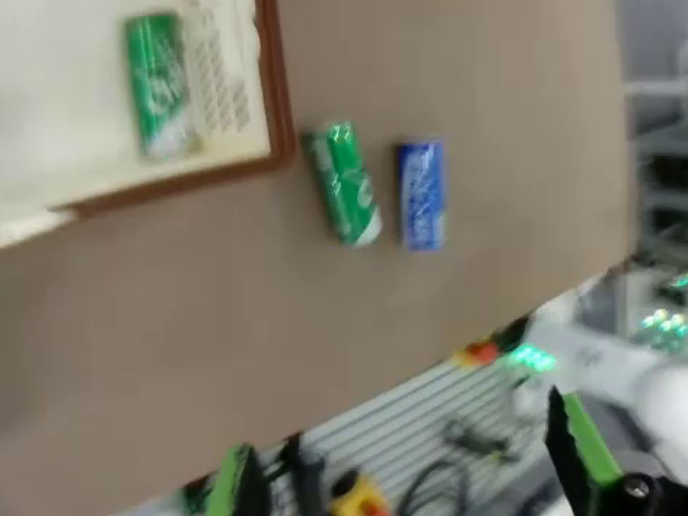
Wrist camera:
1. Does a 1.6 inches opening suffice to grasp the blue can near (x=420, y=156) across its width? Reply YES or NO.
NO
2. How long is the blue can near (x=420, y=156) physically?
Estimated 0.128 meters.
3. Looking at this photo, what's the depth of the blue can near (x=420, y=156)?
Estimated at 0.590 meters.
